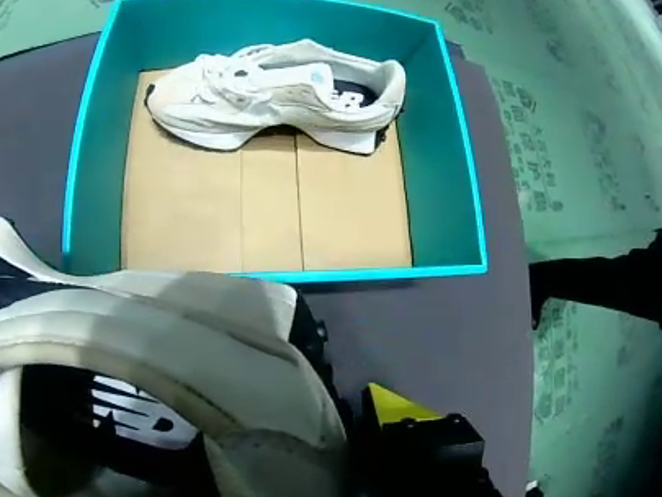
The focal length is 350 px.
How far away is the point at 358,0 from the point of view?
1469 millimetres

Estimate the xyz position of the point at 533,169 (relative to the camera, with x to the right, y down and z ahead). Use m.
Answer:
(1.091, -0.439, 1.612)

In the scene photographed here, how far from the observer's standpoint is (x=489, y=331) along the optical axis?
0.470 m

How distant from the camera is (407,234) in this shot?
1.449 ft

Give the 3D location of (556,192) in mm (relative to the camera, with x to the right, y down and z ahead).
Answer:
(1276, -332, 1652)

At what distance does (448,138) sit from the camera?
0.348m

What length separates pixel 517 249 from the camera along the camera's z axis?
507 millimetres

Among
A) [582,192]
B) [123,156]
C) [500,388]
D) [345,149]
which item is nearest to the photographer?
[123,156]

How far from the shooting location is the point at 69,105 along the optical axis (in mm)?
342

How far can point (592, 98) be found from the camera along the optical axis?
2.036m

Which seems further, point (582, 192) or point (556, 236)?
point (582, 192)

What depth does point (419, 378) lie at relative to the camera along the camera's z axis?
42.8cm

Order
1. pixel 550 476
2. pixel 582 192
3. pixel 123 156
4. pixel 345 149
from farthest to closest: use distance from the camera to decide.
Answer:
pixel 582 192 > pixel 550 476 > pixel 345 149 > pixel 123 156

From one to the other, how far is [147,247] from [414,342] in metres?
0.348

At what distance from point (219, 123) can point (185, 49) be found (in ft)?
0.425

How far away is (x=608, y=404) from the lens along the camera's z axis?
5.294ft

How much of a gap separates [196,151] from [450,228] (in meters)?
0.302

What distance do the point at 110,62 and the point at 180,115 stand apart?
100 millimetres

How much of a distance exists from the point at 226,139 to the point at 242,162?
0.039m

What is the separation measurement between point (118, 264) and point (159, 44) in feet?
0.859

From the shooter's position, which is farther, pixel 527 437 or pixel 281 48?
pixel 527 437

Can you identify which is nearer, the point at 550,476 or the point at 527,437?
the point at 527,437

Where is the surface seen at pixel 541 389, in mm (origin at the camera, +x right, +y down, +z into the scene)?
(1076, 712, 1422)
